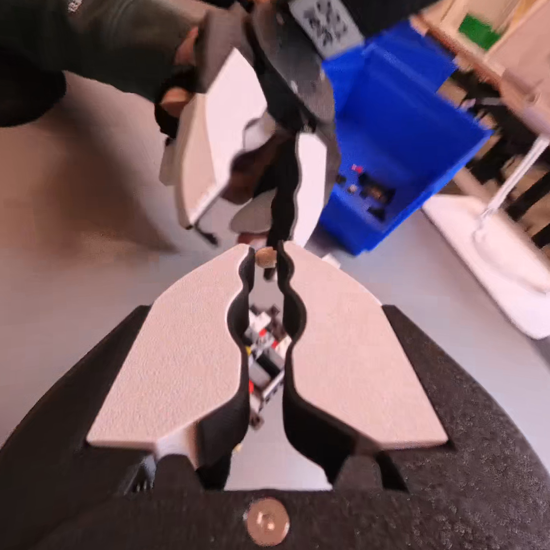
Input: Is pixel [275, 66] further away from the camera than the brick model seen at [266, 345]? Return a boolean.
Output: false
